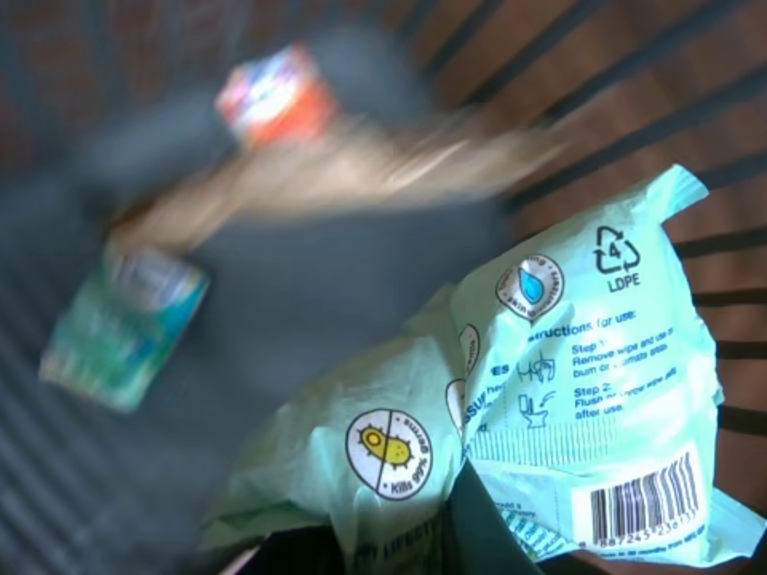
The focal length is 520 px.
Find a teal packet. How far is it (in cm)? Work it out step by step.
Position in the image: (125, 320)
Endpoints: (83, 393), (162, 252)
Apparent span = √((162 − 83)² + (393 − 252)²) = 162 px
Actual span ≈ 8.8 cm
Depth = focal length × actual span / apparent span = 520 × 8.8 / 162 = 28.2 cm
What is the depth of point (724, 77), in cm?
22.3
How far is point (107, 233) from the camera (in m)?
0.30
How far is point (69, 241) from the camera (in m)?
0.29
